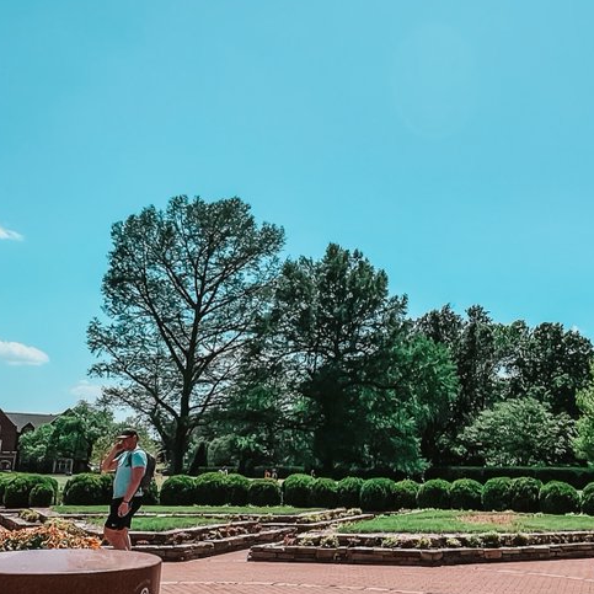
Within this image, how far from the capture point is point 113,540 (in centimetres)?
1004

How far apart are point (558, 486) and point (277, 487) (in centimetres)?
817

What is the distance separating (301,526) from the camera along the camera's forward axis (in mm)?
20850

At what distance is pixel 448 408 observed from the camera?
55411 mm

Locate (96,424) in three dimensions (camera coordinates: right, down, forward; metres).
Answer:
(-14.01, 8.80, 70.99)

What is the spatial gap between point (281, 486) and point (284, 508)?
1.81m

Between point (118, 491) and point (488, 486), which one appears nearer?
point (118, 491)

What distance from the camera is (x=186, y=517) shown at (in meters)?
22.5

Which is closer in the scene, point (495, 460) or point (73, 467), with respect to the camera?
point (495, 460)

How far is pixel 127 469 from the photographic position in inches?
399

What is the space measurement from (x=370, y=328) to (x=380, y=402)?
12.7 ft

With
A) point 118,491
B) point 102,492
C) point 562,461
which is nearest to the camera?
point 118,491

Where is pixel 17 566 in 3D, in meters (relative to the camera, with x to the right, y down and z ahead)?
(-1.76, 1.70, 6.65)

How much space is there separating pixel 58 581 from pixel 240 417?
1407 inches

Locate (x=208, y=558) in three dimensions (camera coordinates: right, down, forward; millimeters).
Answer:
(-1407, 4436, 17165)

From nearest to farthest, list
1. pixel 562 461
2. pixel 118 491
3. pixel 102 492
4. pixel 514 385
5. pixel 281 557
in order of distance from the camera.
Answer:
1. pixel 118 491
2. pixel 281 557
3. pixel 102 492
4. pixel 562 461
5. pixel 514 385

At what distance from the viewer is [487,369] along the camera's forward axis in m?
63.5

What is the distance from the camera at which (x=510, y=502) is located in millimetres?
25502

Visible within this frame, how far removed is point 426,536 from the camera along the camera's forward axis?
55.5 feet

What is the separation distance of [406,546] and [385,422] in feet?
82.4

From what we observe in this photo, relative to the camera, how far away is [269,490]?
90.5ft

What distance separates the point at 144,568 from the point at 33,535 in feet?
10.7
